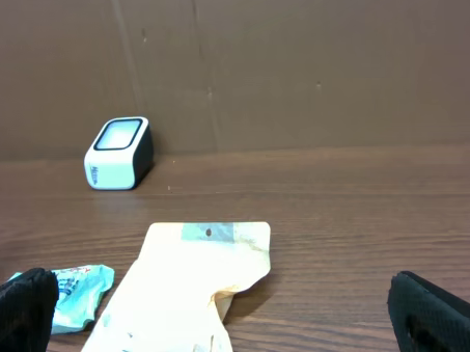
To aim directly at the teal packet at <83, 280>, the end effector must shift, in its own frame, down.
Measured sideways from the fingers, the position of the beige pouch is 1.1 in left.
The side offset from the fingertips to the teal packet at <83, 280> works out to 5.9 in left.
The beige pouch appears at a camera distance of 13.7 in.
